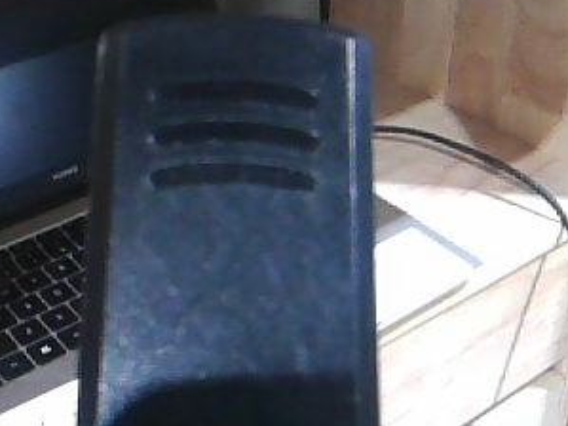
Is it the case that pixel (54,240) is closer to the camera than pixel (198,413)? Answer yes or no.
no
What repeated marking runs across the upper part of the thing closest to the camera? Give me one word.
Grooves
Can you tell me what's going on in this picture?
A dark, flat object with three curved grooves is held up close to the camera, with a laptop, a cable and pale wooden furniture behind it.
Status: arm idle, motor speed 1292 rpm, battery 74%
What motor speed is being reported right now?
The motor speed is 1292 rpm.
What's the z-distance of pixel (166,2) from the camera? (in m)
About 0.677 m from the camera.
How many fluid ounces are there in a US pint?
There are 16 US fluid ounces in a US pint.
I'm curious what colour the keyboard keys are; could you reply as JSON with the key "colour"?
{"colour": "black"}
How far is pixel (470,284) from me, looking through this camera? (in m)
I'd estimate 0.592 m.
